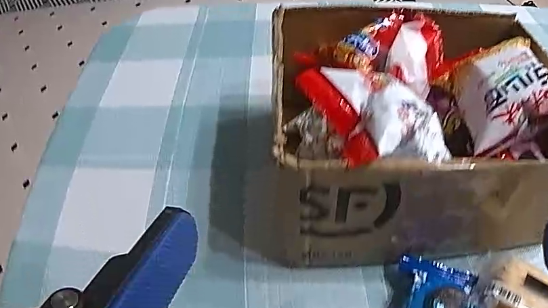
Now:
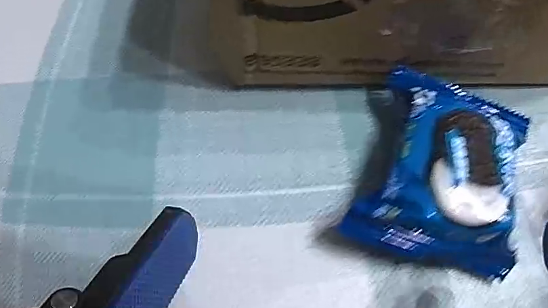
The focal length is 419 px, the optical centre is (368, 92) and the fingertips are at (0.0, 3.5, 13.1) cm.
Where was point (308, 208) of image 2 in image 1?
out of view
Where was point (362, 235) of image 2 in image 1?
out of view
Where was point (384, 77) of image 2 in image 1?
[395, 260]
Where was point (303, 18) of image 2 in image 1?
[339, 236]
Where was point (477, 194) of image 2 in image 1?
out of view
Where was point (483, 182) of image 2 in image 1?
out of view
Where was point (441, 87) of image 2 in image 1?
[432, 267]
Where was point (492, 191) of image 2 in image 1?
out of view
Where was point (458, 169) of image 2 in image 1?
out of view
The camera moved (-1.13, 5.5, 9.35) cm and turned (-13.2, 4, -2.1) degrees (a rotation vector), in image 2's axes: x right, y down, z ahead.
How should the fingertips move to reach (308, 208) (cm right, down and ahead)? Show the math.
In image 1: out of view, so can't triangulate
Depth ≈ 15.8 cm
Right of the camera = (x - centre x) · depth / focal length = (308 - 368) · 15.8 / 419 = -2.3 cm
Down from the camera = (y - centre y) · depth / focal length = (208 - 92) · 15.8 / 419 = 4.4 cm
Offset = (right, down, depth) - fingertips = (-2.3, 4.4, 15.8) - (0.0, 3.5, 13.1) = (-2.3, 0.9, 2.7) cm
Would the fingertips close on that exact spot? no
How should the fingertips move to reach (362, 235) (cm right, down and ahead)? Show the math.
In image 1: out of view, so can't triangulate
Depth ≈ 14.0 cm
Right of the camera ≈ -0.2 cm
Down from the camera ≈ 5.0 cm
Offset = (right, down, depth) - fingertips = (-0.2, 5.0, 14.0) - (0.0, 3.5, 13.1) = (-0.2, 1.5, 0.9) cm
Would the fingertips close on that exact spot? maybe
